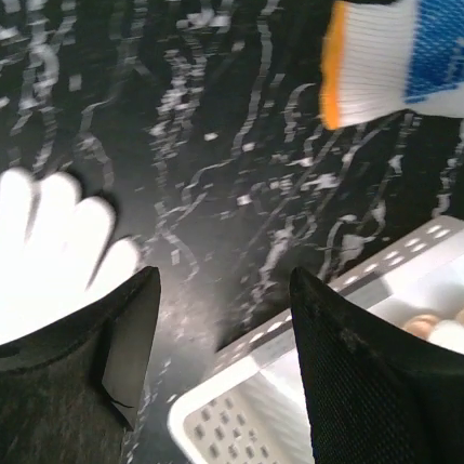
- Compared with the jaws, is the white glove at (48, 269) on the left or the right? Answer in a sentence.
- Measured against the claw, the white glove at (48, 269) lies left.
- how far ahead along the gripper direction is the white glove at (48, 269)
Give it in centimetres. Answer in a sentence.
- The fingertips would draw even with the white glove at (48, 269) after a forward move of 9.6 centimetres.
